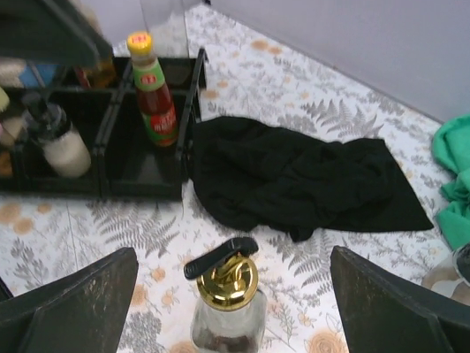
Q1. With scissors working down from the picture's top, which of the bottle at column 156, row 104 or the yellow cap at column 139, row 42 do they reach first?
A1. The yellow cap.

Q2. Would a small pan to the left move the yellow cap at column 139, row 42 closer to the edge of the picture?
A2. No.

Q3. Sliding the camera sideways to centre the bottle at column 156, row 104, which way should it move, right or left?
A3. Left.

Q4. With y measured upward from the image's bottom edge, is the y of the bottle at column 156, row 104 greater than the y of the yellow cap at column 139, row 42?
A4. No.

